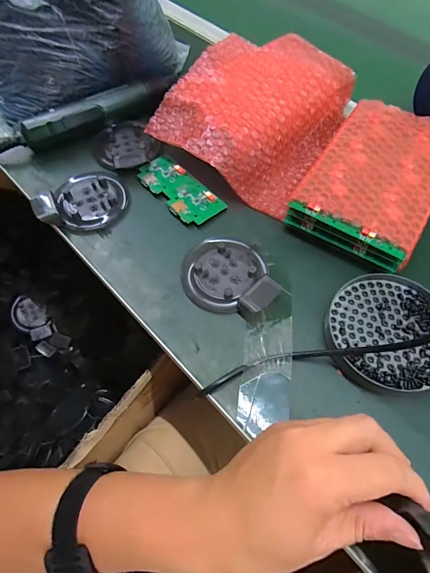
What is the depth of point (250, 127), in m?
0.422
